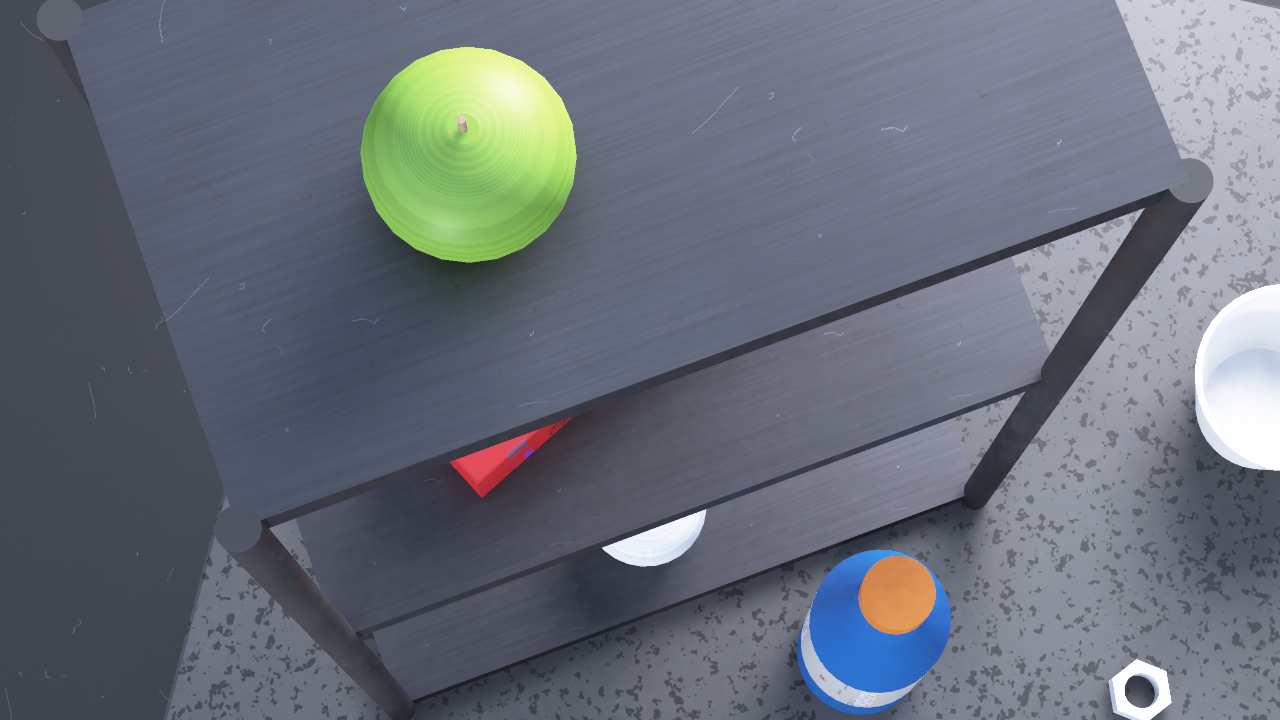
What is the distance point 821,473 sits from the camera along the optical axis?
1494 mm

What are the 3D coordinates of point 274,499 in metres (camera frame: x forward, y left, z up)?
(0.893, 0.104, -0.040)

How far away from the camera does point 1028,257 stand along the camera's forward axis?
60.27 inches

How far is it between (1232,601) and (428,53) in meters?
0.704

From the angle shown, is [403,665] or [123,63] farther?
[403,665]

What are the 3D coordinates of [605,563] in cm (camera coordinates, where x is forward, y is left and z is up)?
(148.6, 1.6, -9.6)

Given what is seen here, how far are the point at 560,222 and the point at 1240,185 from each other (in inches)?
27.77

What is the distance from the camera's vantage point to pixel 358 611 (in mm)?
1184

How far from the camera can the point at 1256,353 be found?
4.979 feet

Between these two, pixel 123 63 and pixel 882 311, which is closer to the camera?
pixel 123 63

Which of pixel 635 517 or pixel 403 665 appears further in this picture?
pixel 403 665

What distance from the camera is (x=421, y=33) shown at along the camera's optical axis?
0.920 metres

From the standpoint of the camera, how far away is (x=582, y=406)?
35.60 inches

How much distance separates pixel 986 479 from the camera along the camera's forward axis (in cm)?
142.2

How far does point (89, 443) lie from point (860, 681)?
3.509ft

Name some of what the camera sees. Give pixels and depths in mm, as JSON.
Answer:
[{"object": "nut", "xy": [1157, 683], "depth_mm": 1478}]

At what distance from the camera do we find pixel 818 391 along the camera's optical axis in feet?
3.938

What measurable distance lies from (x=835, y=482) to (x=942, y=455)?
0.053 metres
